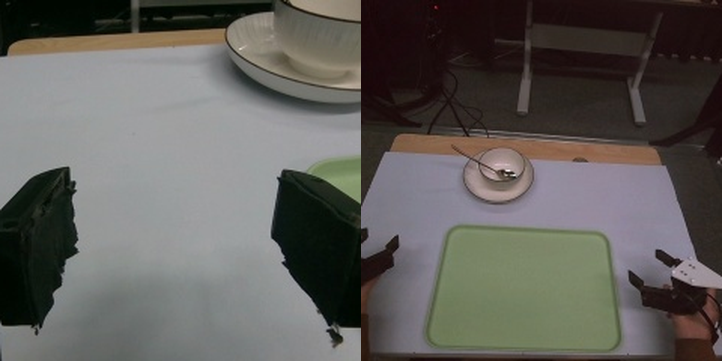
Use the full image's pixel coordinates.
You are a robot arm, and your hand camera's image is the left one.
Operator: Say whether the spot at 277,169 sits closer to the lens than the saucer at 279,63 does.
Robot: yes
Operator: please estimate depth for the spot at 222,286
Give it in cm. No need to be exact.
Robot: roughly 18 cm
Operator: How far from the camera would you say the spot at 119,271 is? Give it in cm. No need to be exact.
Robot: roughly 18 cm
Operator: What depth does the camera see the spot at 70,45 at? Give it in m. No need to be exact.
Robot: roughly 0.42 m
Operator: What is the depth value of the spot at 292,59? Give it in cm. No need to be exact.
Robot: roughly 35 cm
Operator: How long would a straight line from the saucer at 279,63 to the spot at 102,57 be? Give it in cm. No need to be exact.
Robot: roughly 19 cm
